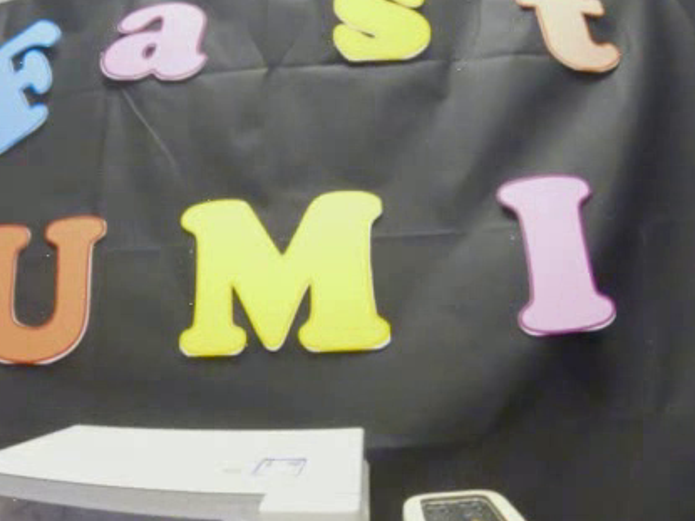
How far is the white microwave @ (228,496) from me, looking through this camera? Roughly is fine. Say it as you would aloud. forty centimetres
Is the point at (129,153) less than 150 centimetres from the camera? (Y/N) Y
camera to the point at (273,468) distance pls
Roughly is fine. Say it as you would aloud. forty-eight centimetres
